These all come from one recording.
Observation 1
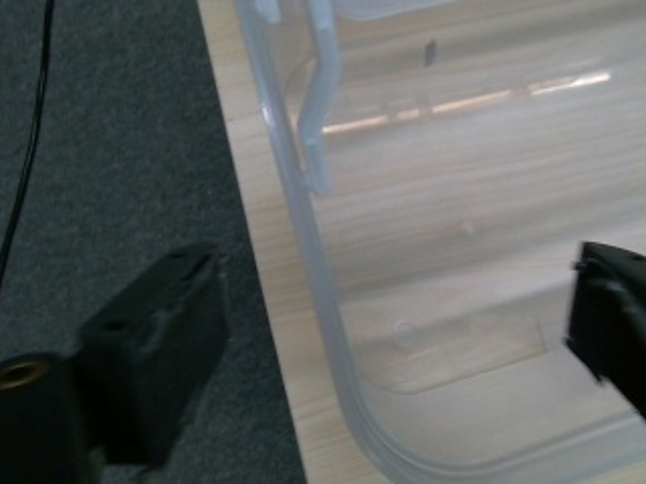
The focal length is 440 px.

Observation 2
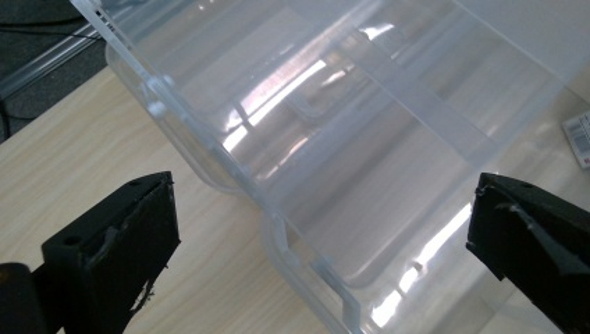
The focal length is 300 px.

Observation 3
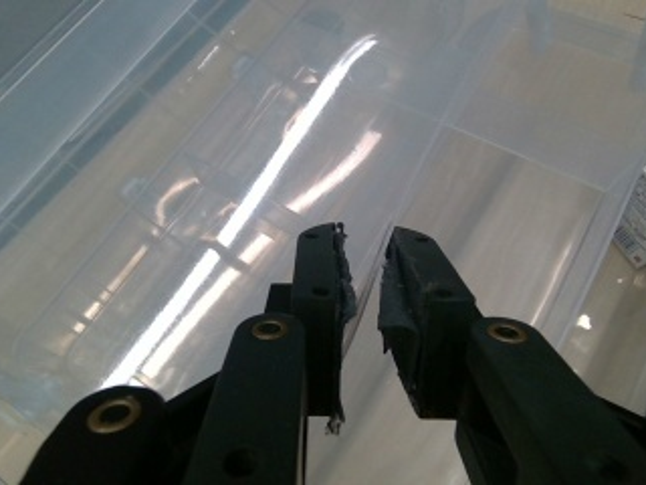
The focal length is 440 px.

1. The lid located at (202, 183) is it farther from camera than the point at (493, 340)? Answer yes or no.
yes
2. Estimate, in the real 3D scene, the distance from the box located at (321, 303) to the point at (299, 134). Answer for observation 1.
3.3 inches
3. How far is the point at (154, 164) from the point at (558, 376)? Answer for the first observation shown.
34.2 inches
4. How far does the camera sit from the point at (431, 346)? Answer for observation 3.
3.1 inches
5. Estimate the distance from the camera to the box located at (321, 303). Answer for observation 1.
8.2 inches
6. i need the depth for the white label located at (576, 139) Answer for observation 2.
11.3 inches
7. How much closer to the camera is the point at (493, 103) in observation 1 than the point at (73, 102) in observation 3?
6.1 inches
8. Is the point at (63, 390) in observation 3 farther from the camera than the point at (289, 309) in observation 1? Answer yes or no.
yes
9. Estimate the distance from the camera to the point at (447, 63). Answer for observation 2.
12.4 inches
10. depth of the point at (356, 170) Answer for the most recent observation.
13.6 inches
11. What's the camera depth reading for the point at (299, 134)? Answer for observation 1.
8.7 inches
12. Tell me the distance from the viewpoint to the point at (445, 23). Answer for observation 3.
15.7 inches
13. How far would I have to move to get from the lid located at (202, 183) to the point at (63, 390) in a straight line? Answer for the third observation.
7.0 inches
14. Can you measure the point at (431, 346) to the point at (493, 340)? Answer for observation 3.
0.5 inches
